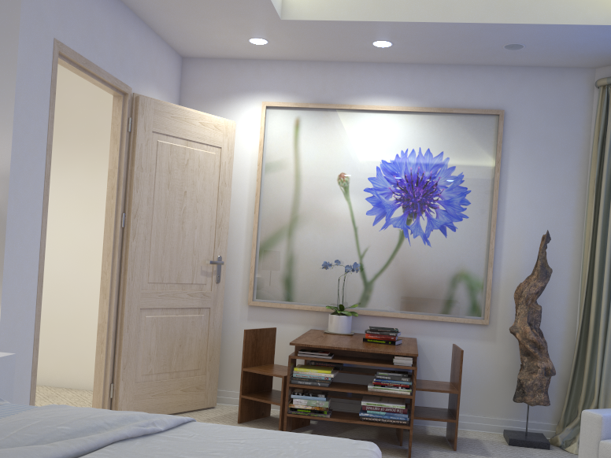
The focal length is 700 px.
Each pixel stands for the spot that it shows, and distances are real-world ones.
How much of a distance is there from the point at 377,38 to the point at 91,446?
3.29m

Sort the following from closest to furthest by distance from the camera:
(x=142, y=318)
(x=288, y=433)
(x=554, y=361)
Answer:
(x=288, y=433)
(x=142, y=318)
(x=554, y=361)

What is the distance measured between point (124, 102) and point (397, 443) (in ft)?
8.72

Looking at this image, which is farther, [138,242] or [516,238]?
[516,238]

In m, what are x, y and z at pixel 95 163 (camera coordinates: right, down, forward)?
(-1.57, -0.49, 5.22)

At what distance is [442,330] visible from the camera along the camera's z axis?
4787 millimetres

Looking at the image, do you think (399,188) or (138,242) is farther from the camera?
(399,188)

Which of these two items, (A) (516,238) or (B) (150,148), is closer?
(B) (150,148)

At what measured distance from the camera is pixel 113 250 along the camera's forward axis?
4.20 metres

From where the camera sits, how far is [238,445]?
2047mm

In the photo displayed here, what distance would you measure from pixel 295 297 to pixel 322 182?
836mm

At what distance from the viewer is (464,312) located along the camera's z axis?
477 centimetres

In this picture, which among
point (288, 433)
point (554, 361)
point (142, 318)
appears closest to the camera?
point (288, 433)

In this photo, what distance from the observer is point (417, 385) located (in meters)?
4.26

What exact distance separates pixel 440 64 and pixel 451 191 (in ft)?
2.89

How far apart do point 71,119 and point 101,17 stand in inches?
63.1

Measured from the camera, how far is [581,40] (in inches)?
166

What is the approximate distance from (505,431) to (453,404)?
555mm

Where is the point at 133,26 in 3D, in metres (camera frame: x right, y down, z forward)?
(-1.04, -1.22, 4.27)

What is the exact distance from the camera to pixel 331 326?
4704mm

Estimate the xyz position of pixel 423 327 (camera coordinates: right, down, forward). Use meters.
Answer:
(0.82, 0.69, 4.81)

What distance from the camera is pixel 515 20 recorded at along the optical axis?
13.2ft

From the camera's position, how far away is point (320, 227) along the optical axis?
195 inches
